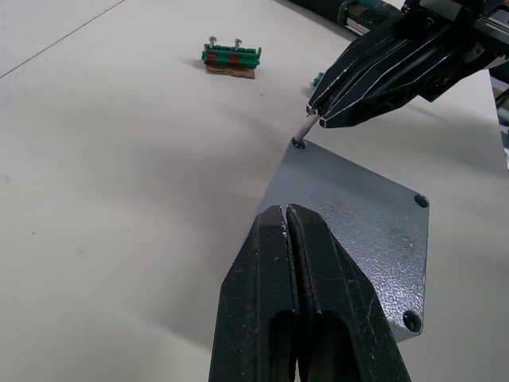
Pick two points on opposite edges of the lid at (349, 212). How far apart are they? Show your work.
Actual size ≈ 8.1 cm
Edges: (286, 153), (424, 281)
Size in pixels = √((424 − 286)² + (281 − 153)²) = 188 px
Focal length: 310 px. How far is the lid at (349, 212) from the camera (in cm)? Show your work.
Depth = focal length × actual size ÷ size in pixels = 310 × 8.1 ÷ 188 = 13.4 cm
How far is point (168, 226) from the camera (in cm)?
17.2
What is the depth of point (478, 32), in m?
0.138
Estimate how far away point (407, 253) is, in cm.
13.5
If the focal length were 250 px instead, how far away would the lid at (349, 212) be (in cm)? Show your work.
Depth = focal length × actual size ÷ size in pixels = 250 × 8.1 ÷ 188 = 10.8 cm
